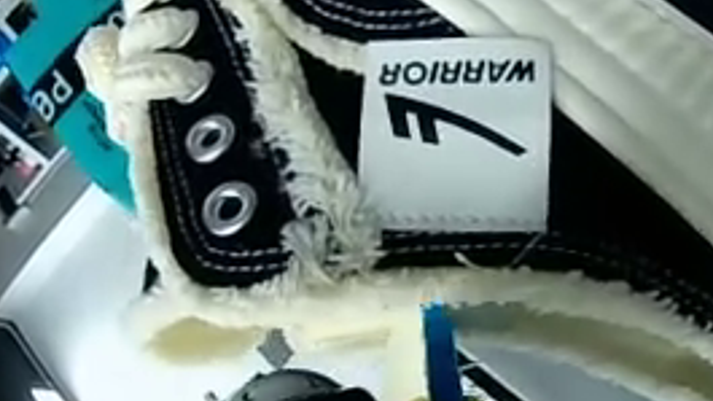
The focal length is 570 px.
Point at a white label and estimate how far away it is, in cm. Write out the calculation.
Pixel: (456, 146)
Edges: (454, 39), (454, 230)
Span in pixels = 230 − 39 = 191 px
True span ≈ 3.3 cm
Depth = focal length × true span ÷ span in pixels = 570 × 3.3 ÷ 191 = 9.8 cm
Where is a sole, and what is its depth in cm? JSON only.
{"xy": [647, 79], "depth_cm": 8.9}
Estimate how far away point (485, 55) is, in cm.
9.3
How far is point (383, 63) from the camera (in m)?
0.10
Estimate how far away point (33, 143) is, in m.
2.81
